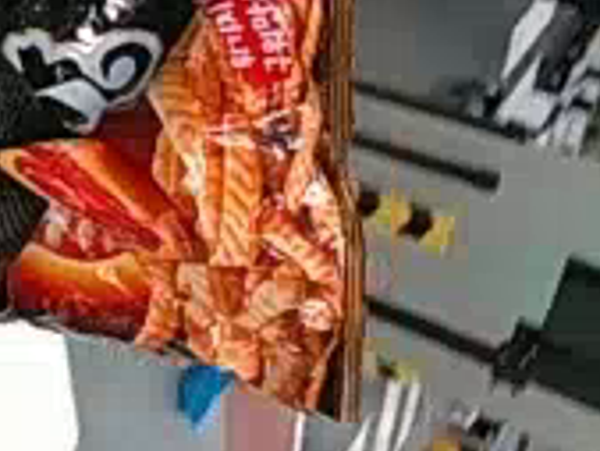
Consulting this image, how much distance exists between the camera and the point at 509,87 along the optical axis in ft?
24.317

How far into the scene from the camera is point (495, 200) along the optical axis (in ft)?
8.859

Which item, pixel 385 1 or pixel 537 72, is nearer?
pixel 385 1

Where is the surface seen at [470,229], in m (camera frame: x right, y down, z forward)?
(0.555, 0.009, 2.531)

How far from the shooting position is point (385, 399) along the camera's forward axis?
7142 mm

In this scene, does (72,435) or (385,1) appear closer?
(72,435)

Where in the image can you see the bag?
(239, 122)

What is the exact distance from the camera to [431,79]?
186.91 inches

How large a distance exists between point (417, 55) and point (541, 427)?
2322mm

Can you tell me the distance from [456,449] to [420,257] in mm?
8810

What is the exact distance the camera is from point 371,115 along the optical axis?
10.754 feet

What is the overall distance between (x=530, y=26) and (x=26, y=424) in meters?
7.256

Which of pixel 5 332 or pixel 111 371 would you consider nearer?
pixel 5 332

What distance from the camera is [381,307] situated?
1.721 m

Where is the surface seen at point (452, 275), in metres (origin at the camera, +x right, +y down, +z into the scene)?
(0.495, 0.158, 2.533)

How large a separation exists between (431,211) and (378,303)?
33.97 inches

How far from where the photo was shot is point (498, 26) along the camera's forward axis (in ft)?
19.636

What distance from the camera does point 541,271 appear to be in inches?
94.00
